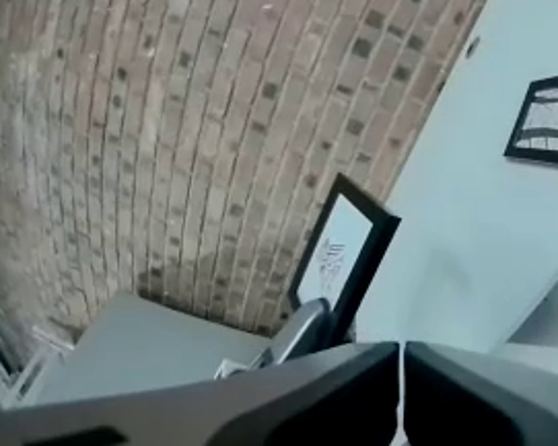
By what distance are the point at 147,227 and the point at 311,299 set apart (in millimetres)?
899

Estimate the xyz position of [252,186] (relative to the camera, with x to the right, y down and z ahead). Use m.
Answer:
(-0.078, -0.104, 0.927)

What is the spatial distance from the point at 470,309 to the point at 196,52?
0.834 m

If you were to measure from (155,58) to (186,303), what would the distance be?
0.827 metres

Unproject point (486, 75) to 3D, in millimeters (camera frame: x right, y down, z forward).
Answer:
(361, -277, 441)

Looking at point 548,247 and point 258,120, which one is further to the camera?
point 258,120

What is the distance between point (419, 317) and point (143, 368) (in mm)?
841

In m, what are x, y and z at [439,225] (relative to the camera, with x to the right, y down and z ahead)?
(0.269, 0.007, 0.485)

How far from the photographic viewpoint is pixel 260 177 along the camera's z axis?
0.908m

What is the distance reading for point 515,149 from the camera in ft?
0.968

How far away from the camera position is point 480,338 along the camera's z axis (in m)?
0.294

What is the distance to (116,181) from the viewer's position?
1.021m

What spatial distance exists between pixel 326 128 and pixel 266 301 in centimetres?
65.0

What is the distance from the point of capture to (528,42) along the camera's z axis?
324 millimetres

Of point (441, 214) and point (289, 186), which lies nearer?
point (441, 214)

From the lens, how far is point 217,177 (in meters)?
0.937

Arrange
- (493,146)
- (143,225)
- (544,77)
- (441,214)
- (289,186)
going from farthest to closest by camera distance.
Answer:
1. (143,225)
2. (289,186)
3. (441,214)
4. (493,146)
5. (544,77)

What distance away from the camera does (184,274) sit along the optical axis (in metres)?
1.154

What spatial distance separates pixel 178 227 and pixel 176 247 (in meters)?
0.083

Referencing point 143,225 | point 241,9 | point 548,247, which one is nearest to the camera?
point 548,247

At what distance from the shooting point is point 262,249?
103.3 cm

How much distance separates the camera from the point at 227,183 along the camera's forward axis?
94.0cm

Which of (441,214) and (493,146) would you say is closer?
(493,146)
